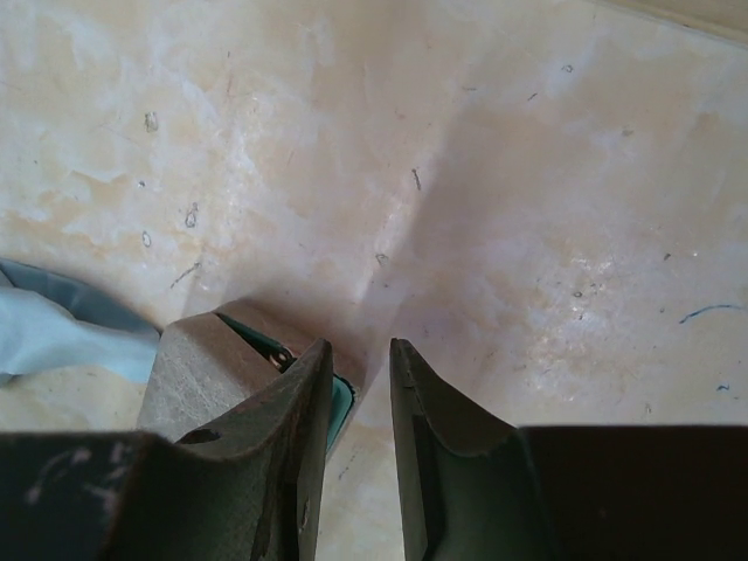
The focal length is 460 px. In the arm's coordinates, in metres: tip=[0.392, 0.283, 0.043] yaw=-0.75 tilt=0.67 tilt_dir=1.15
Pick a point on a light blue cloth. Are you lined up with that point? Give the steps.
Light blue cloth: pixel (59, 321)
Spot straight below the gripper: (380, 321)
Gap right in the picture ≈ -0.129 m
Gap up in the picture ≈ -0.005 m
Picture right, in the arm's axes = (cos(yaw), sin(yaw)) = (cos(-0.75), sin(-0.75)) = (0.732, -0.682)
Picture up, in the arm's axes = (-sin(yaw), cos(yaw)) = (0.682, 0.732)
Move = gap right · picture right + gap up · picture up = -0.129 · (0.732, -0.682) + (-0.005) · (0.682, 0.732) = (-0.098, 0.084) m
Goal = tip + move = (0.392, 0.283) + (-0.098, 0.084) = (0.294, 0.367) m
Length of the move = √((-0.098)² + 0.084²) = 0.129 m
Lined up (within 0.02 m)? 0.129 ≥ 0.02, so no
